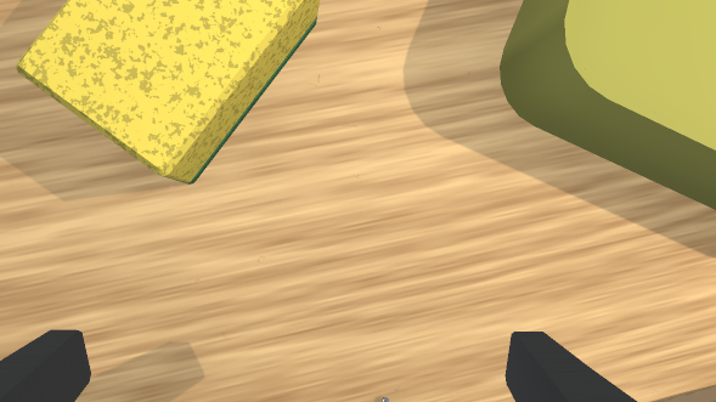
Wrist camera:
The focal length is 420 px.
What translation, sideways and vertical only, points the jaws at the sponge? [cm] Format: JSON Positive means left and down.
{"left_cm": 4.4, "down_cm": -6.7}
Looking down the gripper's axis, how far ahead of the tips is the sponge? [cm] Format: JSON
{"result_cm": 5.4}
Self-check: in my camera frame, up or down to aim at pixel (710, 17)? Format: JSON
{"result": "up"}
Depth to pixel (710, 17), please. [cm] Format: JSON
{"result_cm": 19.4}
